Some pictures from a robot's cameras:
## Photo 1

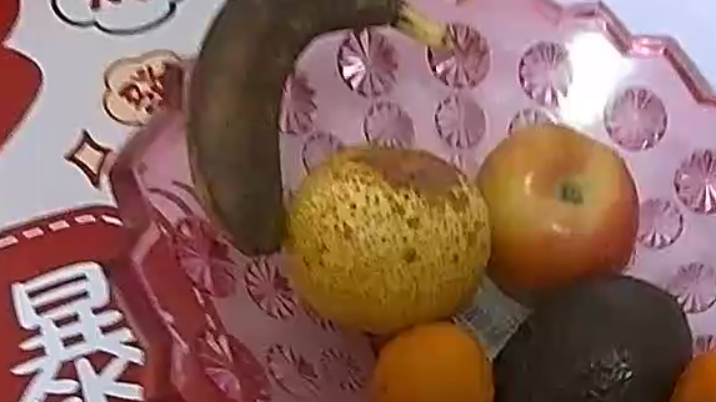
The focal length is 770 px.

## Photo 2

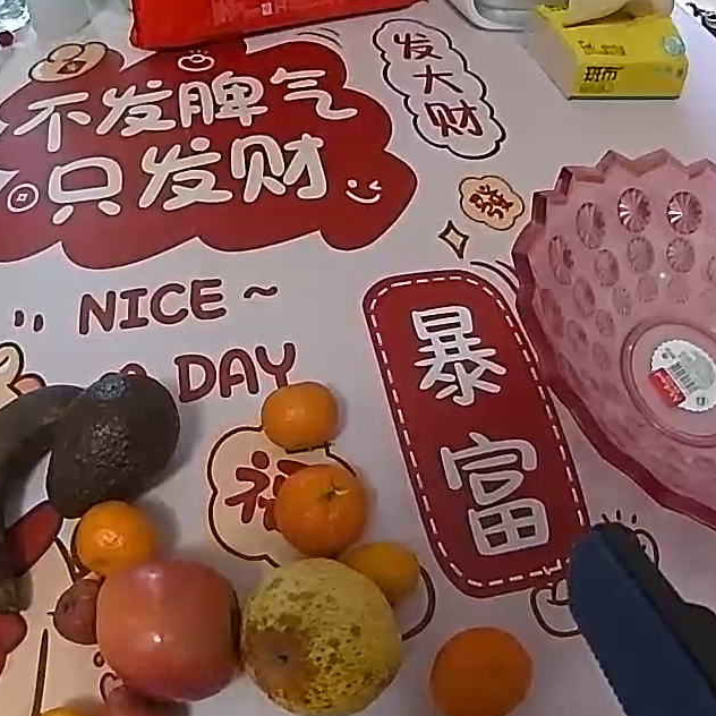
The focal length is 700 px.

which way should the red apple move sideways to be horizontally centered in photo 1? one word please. left
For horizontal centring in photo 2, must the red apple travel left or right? right
